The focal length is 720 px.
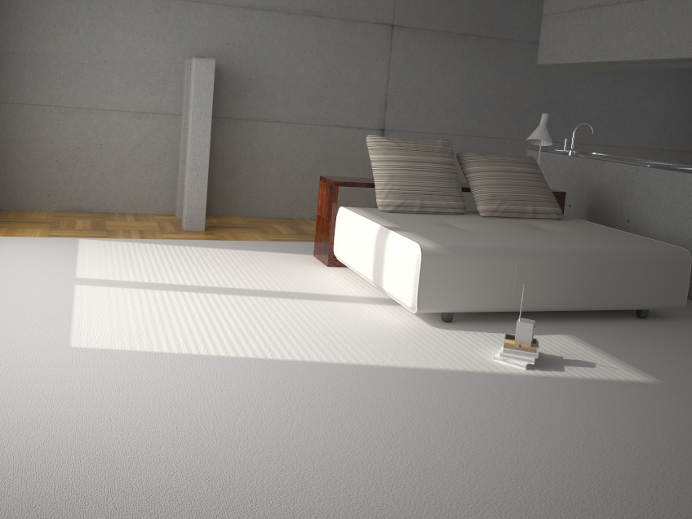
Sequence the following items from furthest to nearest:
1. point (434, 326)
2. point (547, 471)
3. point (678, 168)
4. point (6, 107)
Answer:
point (6, 107), point (678, 168), point (434, 326), point (547, 471)

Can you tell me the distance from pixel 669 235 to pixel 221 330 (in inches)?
160

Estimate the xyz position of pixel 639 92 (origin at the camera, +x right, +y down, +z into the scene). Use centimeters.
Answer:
(391, -222, 955)

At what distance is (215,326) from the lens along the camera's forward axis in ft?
13.9

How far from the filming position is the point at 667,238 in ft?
20.5

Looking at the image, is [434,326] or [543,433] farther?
[434,326]

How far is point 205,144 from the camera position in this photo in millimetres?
6868

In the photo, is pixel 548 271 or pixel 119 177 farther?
pixel 119 177

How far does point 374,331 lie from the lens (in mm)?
4425

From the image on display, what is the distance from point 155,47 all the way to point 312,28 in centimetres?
175

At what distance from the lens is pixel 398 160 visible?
5843 millimetres

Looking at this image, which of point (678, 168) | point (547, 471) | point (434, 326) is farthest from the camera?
point (678, 168)

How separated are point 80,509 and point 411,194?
3906 mm

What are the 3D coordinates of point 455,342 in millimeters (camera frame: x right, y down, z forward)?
(648, 485, 4367)

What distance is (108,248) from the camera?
5969mm

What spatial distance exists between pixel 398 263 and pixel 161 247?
7.91 ft

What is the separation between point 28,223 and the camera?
6.71 m

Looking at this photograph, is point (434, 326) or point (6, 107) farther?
point (6, 107)

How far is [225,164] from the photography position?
794 cm

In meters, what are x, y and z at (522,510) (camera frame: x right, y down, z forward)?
(0.61, 0.86, 2.61)

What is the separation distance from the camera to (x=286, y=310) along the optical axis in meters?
4.69

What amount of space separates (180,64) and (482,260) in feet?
14.5

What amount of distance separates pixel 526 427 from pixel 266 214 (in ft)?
17.6
